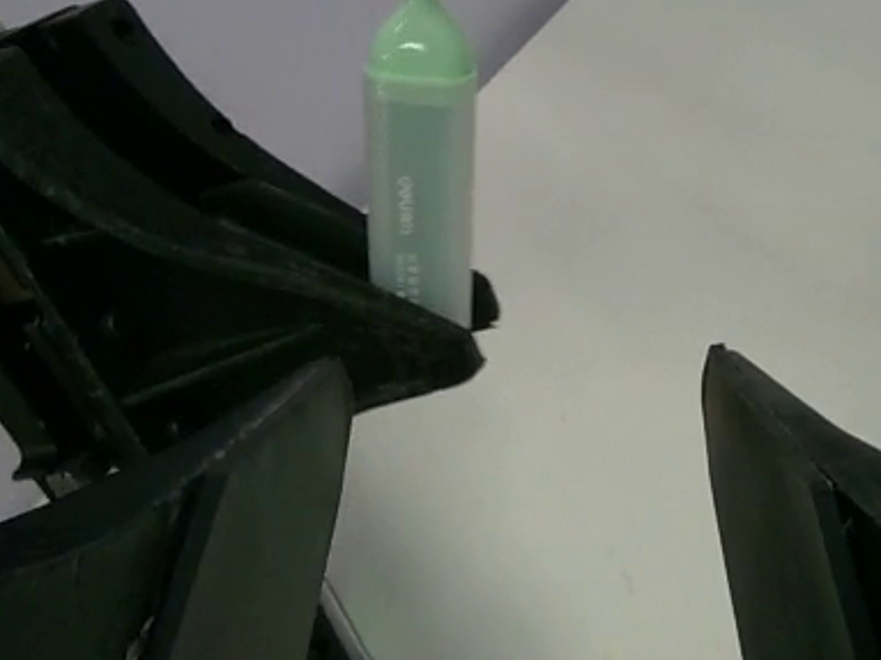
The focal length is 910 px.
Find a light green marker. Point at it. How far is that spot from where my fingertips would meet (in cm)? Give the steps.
Where the fingertips would meet: pixel (524, 375), depth ≈ 14.9 cm
Light green marker: pixel (422, 67), depth ≈ 17.9 cm
Forward = object depth - fingertip depth = 17.9 - 14.9 = 3.0 cm
Right of the fingertips ≈ -2.1 cm
Down from the fingertips ≈ -5.7 cm
Distance = √(forward² + right² + down²) = √(3.0² + (-2.1)² + (-5.7)²) = 6.8 cm
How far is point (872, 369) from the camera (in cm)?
43.4
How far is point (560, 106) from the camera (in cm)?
63.7
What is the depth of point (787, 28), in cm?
57.8
